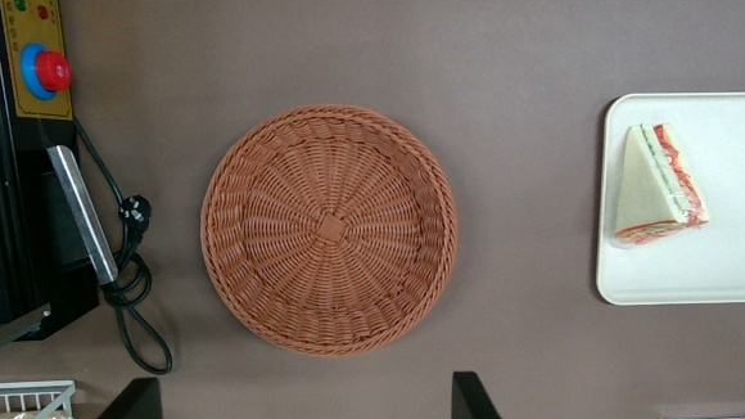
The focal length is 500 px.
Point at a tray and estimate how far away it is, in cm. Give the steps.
Pixel: (725, 261)
Edge pixels: (688, 94), (688, 302)
Apparent size = 302 - 94 = 208 px
Actual size ≈ 26.5 cm
Depth = focal length · actual size / apparent size = 500 · 26.5 / 208 = 63.7 cm
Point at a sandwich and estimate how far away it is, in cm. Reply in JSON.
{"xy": [659, 199], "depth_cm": 54.7}
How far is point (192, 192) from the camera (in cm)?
61.4
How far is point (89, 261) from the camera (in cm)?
57.4
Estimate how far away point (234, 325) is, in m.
0.64
